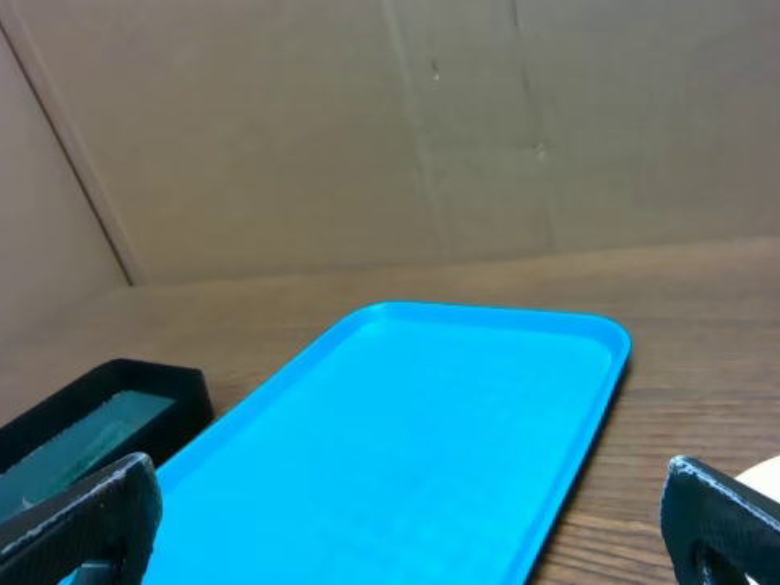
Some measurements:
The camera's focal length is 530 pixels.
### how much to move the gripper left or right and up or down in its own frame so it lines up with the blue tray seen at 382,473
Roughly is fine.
left: 2 centimeters and down: 19 centimeters

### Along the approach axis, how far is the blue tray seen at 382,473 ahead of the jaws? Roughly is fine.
around 21 centimeters

